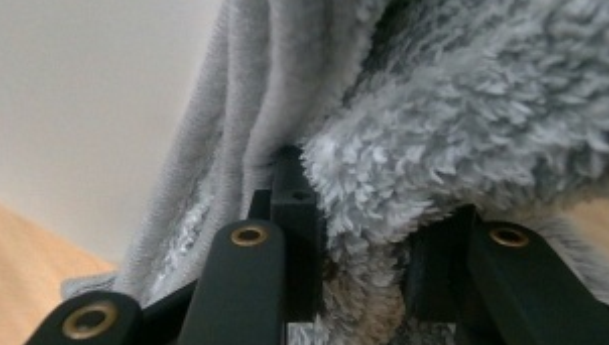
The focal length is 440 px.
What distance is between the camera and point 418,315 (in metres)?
0.08

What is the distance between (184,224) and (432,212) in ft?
0.28

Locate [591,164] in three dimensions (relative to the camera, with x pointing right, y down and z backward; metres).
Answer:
(0.040, -0.001, -0.061)

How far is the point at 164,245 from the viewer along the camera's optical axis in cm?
14.7

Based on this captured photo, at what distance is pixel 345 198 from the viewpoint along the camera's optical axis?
77 mm

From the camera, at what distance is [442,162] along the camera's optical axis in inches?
2.63

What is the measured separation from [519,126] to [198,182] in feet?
0.29

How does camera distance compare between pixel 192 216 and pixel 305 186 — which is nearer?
pixel 305 186

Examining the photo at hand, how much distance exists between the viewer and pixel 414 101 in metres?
0.07

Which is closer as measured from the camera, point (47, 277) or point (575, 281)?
point (575, 281)

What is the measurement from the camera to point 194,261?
0.13 metres

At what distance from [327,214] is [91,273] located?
15.4cm

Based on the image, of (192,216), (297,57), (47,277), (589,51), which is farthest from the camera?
(47,277)

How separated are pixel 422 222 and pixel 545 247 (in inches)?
0.78

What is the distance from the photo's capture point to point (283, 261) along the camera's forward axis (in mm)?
67

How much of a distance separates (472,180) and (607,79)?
22 mm

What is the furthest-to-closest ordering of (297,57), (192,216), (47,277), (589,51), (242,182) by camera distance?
(47,277) > (192,216) > (242,182) > (297,57) > (589,51)

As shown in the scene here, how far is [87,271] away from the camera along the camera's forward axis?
19.5 cm

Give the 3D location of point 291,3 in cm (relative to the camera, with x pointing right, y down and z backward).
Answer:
(-0.2, -2.8, -7.1)

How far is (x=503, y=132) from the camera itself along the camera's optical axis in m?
0.06

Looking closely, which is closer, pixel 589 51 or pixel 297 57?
pixel 589 51

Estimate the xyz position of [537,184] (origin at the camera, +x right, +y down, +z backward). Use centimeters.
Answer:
(3.5, 0.2, -6.5)
